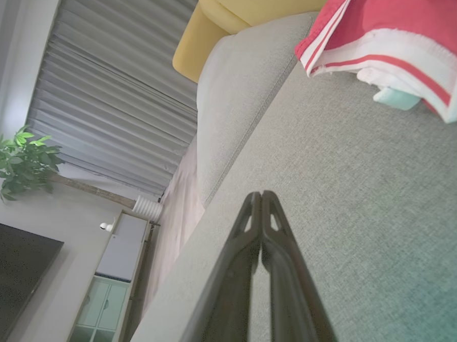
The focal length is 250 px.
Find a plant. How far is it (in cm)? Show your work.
Location: (22, 162)
Opposite edges: (10, 200), (34, 138)
Size in the image = √((34 - 10)² + (200 - 138)²) = 66 px
True size ≈ 73.7 cm
Distance from the camera = focal length × true size / size in the image = 250 × 73.7 / 66 = 279.2 cm
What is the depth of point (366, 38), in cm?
16.8
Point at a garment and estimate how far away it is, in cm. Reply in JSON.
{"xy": [421, 16], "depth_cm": 11.9}
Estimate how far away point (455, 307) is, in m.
0.102
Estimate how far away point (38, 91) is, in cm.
308.5
